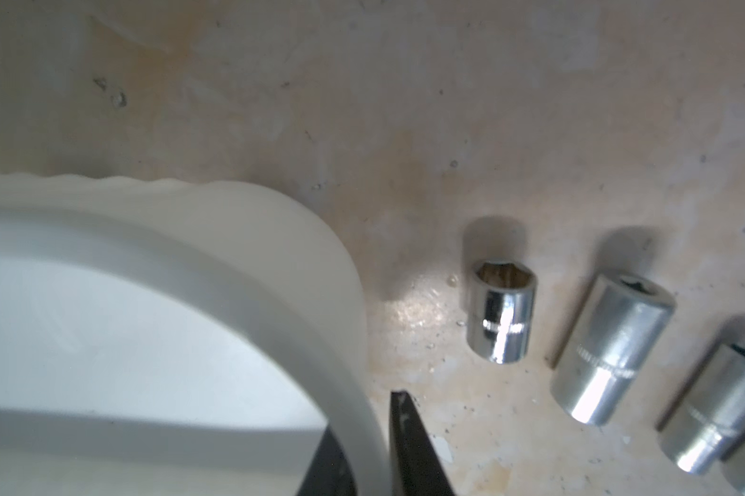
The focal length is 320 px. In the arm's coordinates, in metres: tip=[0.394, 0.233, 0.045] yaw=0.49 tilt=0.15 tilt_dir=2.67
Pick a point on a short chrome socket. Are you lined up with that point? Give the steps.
Short chrome socket: at (502, 310)
Where the gripper would land: (370, 341)
Error right in the picture ~ 0.040 m
Error up in the picture ~ 0.028 m
Picture right, in the arm's axes = (cos(yaw), sin(yaw)) = (cos(0.49), sin(0.49)) = (0.882, 0.471)
Picture up, in the arm's axes = (-sin(yaw), cos(yaw)) = (-0.471, 0.882)
Move = error right * picture right + error up * picture up = 0.040 * (0.882, 0.471) + 0.028 * (-0.471, 0.882) = (0.022, 0.044) m
Target = tip + move = (0.394, 0.233) + (0.022, 0.044) = (0.416, 0.277) m
Distance to move = sqrt(0.022**2 + 0.044**2) = 0.049 m
Lined up (within 0.02 m)? 0.049 >= 0.02, so no
